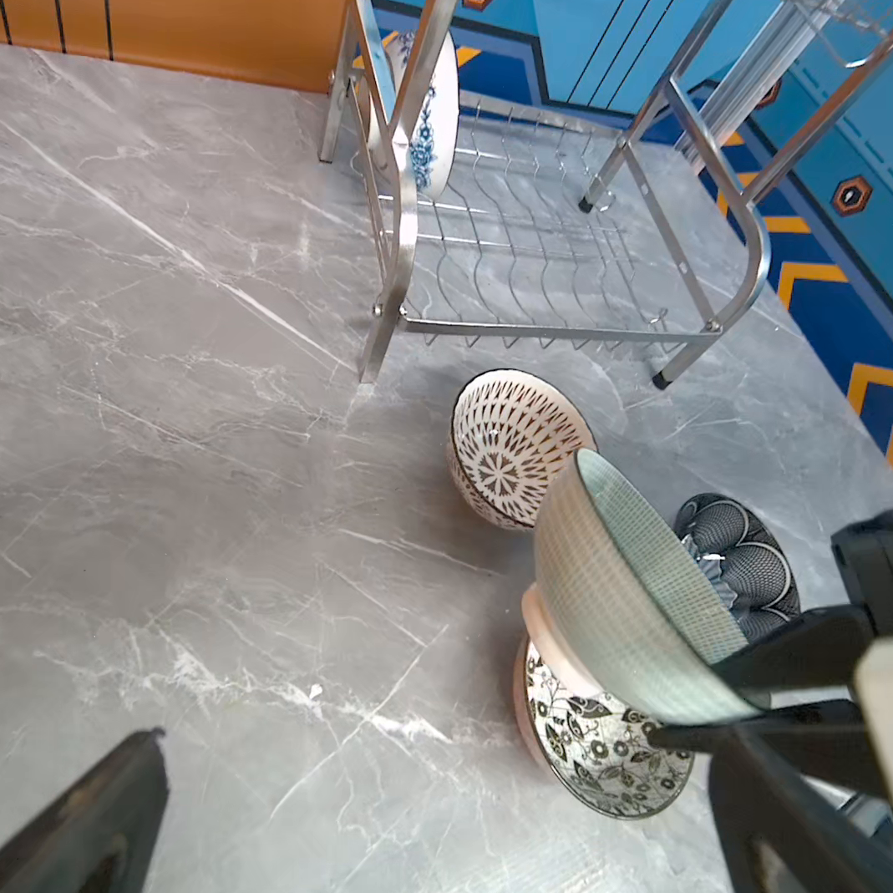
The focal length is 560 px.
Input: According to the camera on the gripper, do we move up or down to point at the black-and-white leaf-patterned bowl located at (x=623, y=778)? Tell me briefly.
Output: Move down in the image.
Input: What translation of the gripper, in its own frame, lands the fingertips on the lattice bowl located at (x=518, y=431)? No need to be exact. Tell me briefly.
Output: You'd move 6 centimeters right, 10 centimeters down and 32 centimeters forward.
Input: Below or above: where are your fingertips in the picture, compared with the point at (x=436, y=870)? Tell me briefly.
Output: The fingertips appear above the point at (x=436, y=870) in the picture.
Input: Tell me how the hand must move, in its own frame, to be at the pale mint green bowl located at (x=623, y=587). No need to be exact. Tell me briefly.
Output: It's 6 centimeters right, 4 centimeters down and 9 centimeters forward.
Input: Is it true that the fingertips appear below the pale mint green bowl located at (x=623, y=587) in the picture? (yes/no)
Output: Yes.
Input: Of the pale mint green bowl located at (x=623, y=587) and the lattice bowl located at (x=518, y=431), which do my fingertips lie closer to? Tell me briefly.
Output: My pick is the pale mint green bowl.
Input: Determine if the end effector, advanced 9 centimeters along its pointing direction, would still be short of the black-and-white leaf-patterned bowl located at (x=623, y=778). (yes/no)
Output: Yes
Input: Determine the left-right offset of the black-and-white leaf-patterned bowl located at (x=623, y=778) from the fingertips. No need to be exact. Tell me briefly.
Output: It comes to 10 centimeters right.
